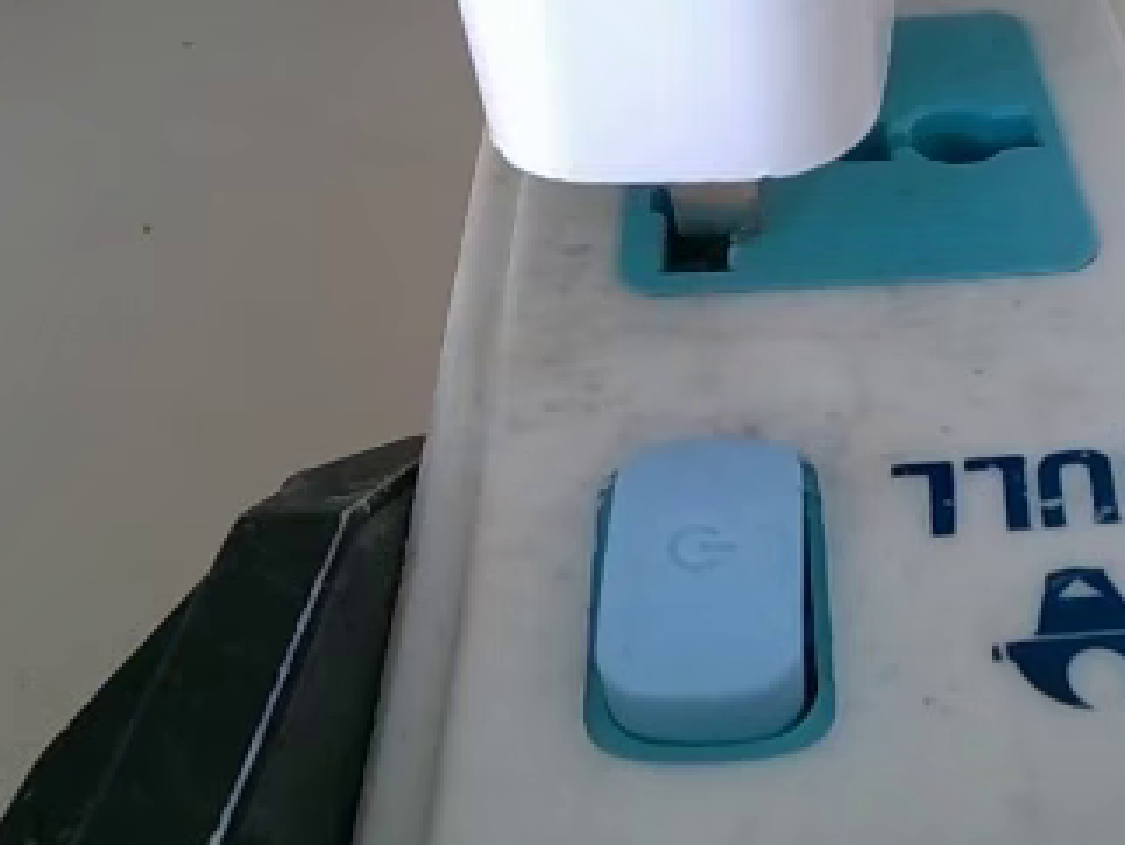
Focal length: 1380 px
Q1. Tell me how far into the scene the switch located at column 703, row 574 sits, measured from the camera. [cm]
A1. 7.5

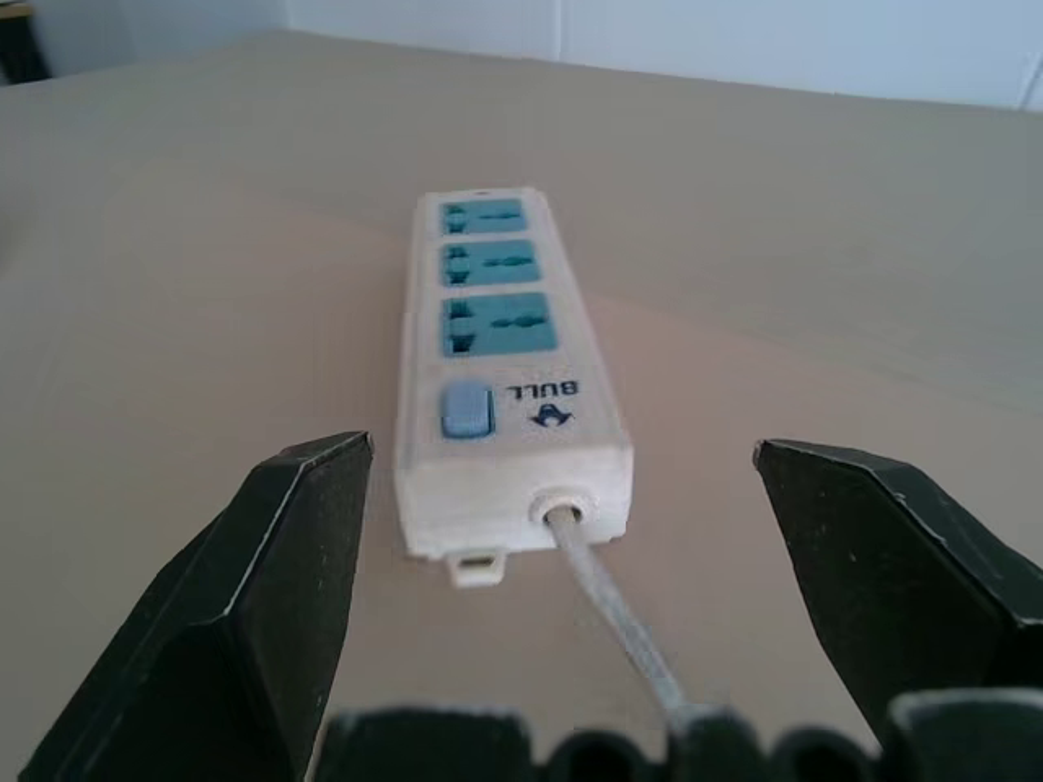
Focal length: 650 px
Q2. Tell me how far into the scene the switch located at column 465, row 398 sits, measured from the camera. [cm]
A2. 16.7

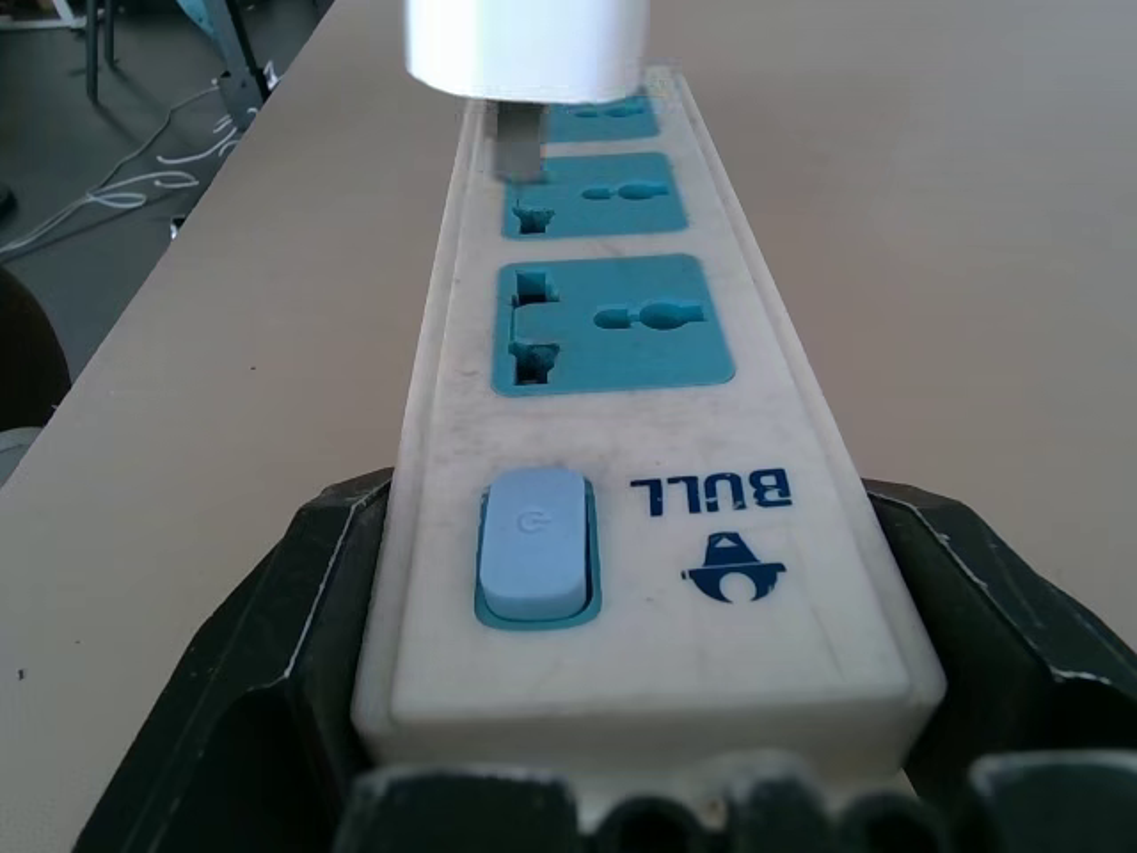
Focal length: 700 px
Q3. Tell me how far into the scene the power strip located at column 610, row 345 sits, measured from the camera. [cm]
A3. 9.9

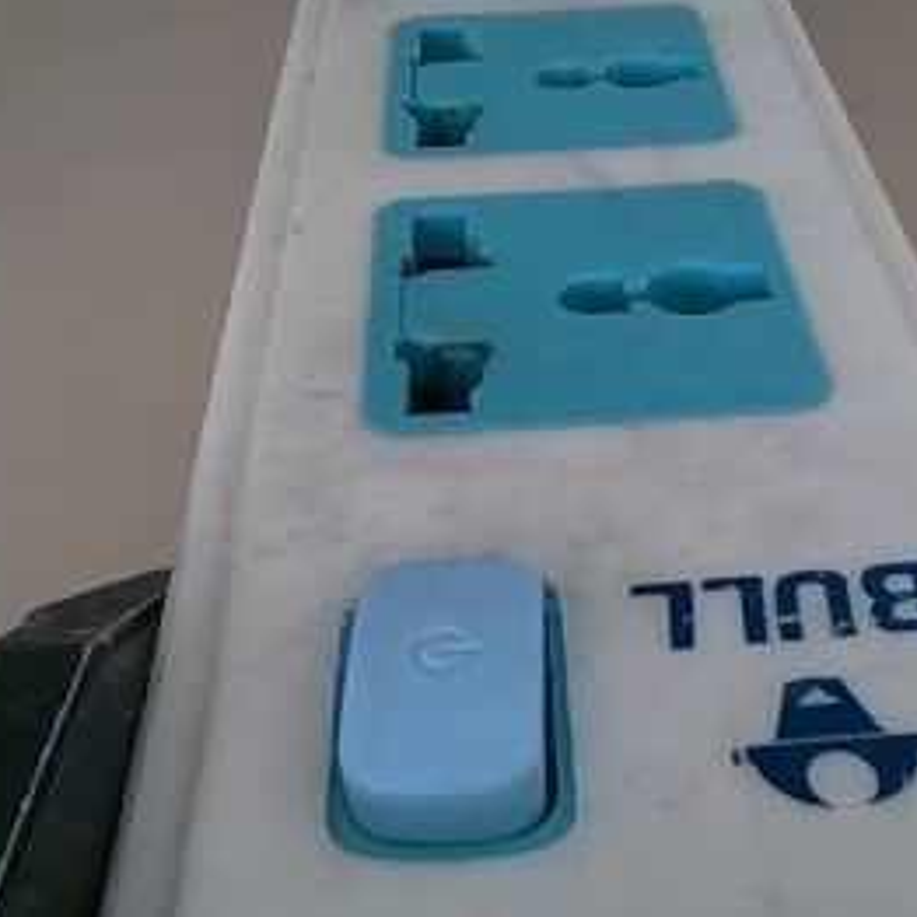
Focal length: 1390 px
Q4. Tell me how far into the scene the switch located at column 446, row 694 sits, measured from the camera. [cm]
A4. 7.2

